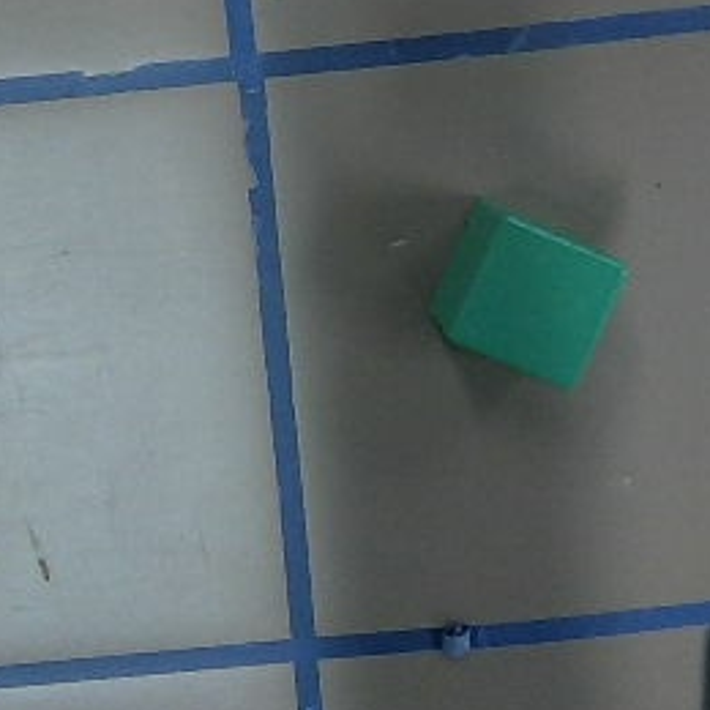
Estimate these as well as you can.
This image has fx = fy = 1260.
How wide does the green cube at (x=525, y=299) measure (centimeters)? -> 5.7
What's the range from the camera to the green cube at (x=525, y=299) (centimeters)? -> 44.4
